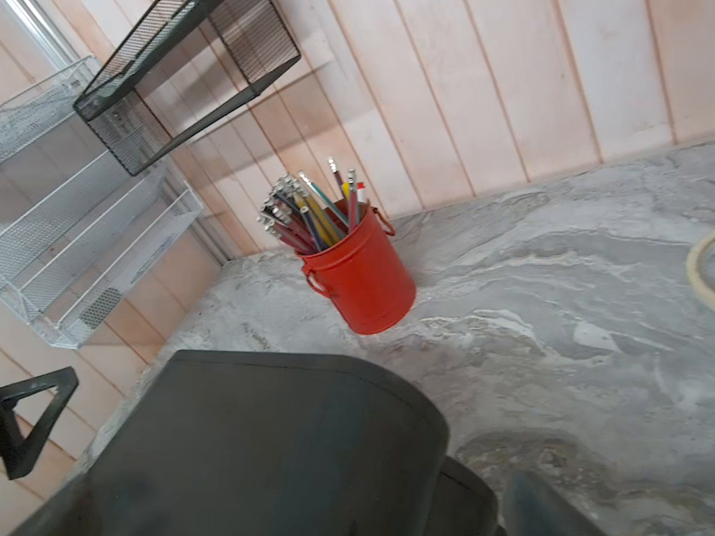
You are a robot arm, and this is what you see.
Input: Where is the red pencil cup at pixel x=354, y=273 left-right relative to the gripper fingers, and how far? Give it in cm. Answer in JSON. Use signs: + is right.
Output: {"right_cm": 4.5}
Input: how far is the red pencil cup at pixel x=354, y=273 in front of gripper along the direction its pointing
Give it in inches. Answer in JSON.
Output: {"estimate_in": 12.7}
